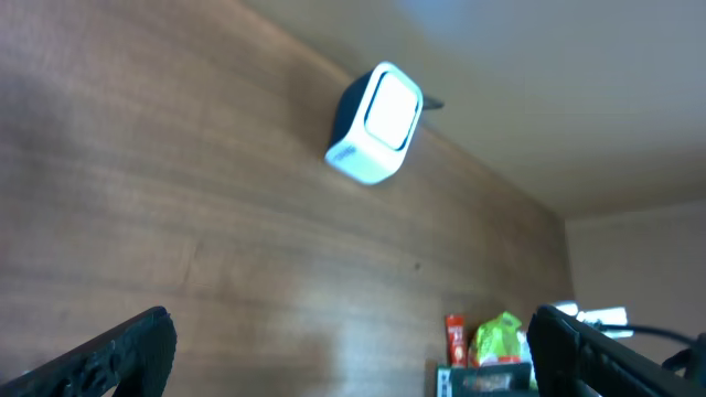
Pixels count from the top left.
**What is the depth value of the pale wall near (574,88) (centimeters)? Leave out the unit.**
51.5

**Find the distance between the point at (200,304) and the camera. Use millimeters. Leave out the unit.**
311

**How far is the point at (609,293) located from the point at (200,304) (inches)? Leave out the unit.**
37.1

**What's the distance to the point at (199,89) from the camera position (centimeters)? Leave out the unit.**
35.7

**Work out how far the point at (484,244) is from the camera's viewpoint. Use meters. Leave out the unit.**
0.663

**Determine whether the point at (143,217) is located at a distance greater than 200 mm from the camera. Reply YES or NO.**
YES

